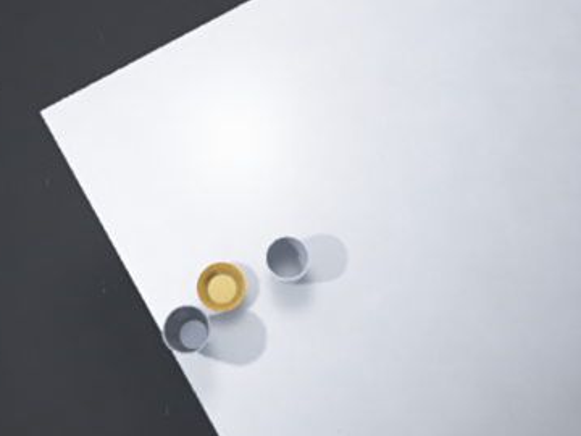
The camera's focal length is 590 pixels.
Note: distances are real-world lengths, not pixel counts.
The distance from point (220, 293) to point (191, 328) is 0.076 m.
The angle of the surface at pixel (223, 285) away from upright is 89 degrees.
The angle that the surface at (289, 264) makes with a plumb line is 90 degrees.
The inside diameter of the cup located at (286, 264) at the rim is 0.070 m.
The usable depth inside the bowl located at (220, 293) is 0.026 m.
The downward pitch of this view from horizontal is 74 degrees.
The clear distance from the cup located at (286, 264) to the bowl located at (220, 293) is 0.040 m.
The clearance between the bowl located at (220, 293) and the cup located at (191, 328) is 0.018 m.
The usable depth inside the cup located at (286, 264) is 0.062 m.
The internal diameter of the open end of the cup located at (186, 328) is 0.070 m.
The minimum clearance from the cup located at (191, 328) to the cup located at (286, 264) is 0.124 m.
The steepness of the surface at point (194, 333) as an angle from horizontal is 1 degree.
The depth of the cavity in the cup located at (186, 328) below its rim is 0.097 m.
